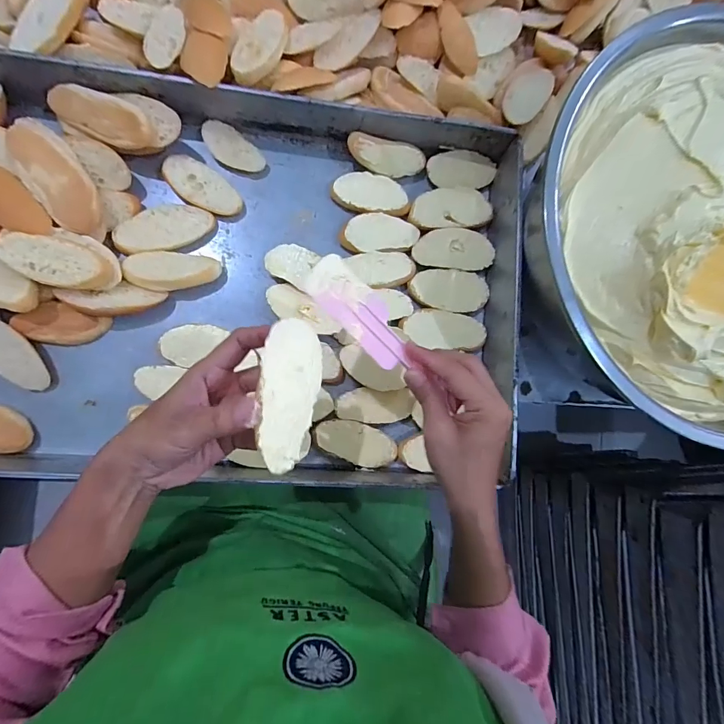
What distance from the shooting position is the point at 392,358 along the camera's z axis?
0.985 feet

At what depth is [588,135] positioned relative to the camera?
0.343 meters

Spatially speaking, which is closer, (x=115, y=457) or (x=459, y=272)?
(x=115, y=457)

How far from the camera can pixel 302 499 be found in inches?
18.08

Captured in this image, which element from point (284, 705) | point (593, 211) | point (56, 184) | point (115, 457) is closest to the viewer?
point (284, 705)

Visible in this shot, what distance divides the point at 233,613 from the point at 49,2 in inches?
21.15

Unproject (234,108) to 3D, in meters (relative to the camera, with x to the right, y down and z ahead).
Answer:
(-0.126, -0.251, 0.390)

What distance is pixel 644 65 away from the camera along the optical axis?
0.357 m

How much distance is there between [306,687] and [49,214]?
0.427 m

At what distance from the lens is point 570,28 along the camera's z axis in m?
0.464

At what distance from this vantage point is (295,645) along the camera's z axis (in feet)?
0.690

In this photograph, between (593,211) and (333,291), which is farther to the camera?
(593,211)

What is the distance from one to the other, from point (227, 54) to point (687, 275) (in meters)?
0.444

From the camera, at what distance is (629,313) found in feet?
1.074

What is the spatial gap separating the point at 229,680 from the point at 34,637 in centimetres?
16.2

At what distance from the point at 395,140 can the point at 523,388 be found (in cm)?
31.0

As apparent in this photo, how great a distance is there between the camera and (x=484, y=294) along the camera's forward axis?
1.447 feet

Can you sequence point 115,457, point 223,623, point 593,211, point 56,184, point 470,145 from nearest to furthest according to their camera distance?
point 223,623 → point 115,457 → point 593,211 → point 56,184 → point 470,145

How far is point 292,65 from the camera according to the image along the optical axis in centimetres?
39.9

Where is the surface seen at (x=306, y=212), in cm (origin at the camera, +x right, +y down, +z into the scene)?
(-6.1, -16.4, 43.4)

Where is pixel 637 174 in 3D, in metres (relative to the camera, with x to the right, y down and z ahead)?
(0.223, -0.152, 0.319)

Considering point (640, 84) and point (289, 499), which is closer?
point (640, 84)

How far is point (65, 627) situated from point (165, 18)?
50.2 cm
